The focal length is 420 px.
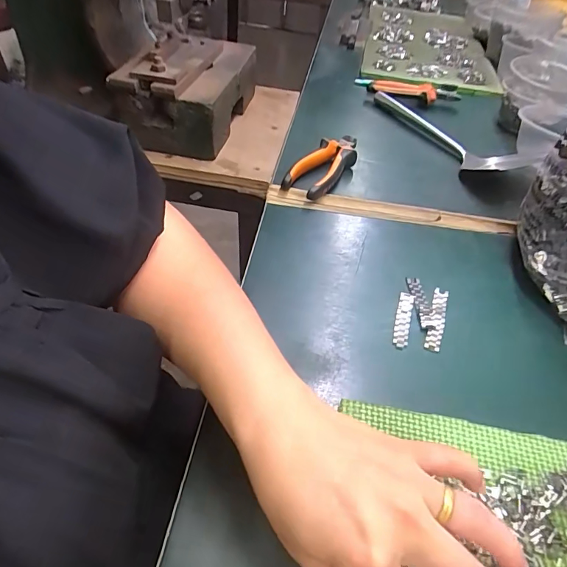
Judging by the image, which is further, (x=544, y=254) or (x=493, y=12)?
(x=493, y=12)

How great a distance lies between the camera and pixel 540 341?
39.1 cm

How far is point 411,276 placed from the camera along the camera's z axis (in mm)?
424

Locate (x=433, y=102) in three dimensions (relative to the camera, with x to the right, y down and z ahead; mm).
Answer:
(265, -320, 741)

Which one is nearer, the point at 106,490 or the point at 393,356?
the point at 106,490

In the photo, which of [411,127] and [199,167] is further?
[411,127]

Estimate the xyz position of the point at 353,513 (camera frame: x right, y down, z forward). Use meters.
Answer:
(0.031, 0.103, 0.189)

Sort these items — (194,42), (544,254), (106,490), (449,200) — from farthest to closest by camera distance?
(194,42)
(449,200)
(544,254)
(106,490)

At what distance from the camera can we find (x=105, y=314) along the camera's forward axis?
0.23 meters

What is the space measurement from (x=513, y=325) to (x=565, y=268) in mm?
69

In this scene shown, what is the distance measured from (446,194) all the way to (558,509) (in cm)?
38.4

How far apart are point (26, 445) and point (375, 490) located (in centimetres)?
15.2

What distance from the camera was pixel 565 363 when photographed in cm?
38.0

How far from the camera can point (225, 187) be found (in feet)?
1.84

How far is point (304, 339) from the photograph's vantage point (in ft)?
1.19

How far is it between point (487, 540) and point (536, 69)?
2.775ft

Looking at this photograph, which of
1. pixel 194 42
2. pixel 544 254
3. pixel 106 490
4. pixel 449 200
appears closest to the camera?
pixel 106 490

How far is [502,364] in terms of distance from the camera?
1.225ft

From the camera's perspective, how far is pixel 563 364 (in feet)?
1.25

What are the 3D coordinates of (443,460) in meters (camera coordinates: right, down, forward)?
(0.083, 0.092, 0.218)

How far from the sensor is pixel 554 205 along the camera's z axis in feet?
1.28

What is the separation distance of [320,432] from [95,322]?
0.433 feet

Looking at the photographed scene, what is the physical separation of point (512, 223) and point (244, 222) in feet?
1.11
